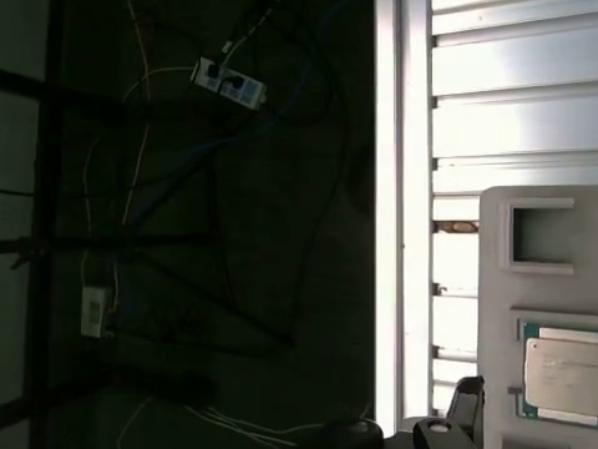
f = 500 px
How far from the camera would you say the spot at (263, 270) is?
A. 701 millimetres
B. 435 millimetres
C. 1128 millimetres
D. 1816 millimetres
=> C. 1128 millimetres
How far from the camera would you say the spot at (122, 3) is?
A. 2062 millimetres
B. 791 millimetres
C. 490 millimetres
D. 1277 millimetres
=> D. 1277 millimetres
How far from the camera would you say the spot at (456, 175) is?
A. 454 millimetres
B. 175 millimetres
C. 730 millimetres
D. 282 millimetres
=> D. 282 millimetres
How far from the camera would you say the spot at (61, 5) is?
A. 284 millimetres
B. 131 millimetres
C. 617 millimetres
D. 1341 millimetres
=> D. 1341 millimetres
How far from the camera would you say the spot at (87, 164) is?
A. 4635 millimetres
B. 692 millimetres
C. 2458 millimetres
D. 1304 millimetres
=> D. 1304 millimetres
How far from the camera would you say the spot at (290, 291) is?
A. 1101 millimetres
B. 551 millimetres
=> A. 1101 millimetres
